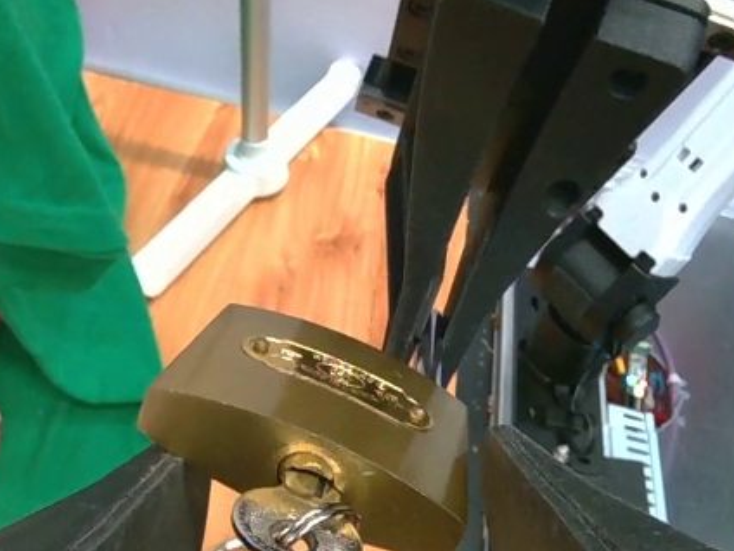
The scene depth at pixel [599, 0] is 157 millimetres.
Comparing pixel [698, 534] with pixel [156, 522], the nearer to the camera is pixel [156, 522].
The estimated depth of pixel [617, 342] from the camera is 510 millimetres.
From the viewpoint of this photo, pixel [296, 427] is 118 millimetres away.
Measured in 3D, the distance from pixel [409, 272] to pixel [599, 0] is 76 millimetres.
